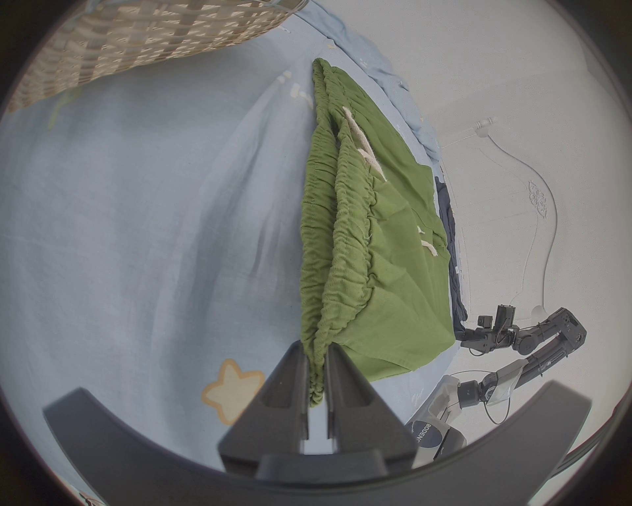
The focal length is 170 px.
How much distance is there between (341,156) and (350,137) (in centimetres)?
3.0

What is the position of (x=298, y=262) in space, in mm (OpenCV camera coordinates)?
(-11, 5, 108)

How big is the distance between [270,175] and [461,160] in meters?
1.403

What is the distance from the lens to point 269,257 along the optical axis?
95 mm

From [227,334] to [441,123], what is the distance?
73.99 inches

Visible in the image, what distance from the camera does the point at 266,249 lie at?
95mm

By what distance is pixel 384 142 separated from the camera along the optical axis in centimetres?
16.6

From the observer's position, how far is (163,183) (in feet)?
0.205

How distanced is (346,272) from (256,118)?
0.405 feet

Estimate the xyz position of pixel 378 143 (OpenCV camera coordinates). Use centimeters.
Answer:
(6.6, -11.7, 15.5)

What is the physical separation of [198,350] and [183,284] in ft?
0.104

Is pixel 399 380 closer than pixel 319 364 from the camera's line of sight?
No

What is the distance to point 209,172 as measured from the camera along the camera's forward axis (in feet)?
0.257

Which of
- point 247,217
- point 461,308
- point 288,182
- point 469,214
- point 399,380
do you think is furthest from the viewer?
point 469,214

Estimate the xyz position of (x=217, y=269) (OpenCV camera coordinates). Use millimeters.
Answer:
(-48, 8, 76)

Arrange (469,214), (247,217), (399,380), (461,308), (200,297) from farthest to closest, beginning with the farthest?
(469,214), (461,308), (399,380), (247,217), (200,297)

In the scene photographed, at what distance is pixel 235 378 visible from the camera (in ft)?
0.232

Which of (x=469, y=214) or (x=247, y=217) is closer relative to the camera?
(x=247, y=217)

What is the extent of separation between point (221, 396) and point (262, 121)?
6.87 inches

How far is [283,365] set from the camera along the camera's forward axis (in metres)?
0.064

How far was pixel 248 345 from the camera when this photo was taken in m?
0.079

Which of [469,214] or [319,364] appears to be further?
[469,214]

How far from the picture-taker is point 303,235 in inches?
3.70
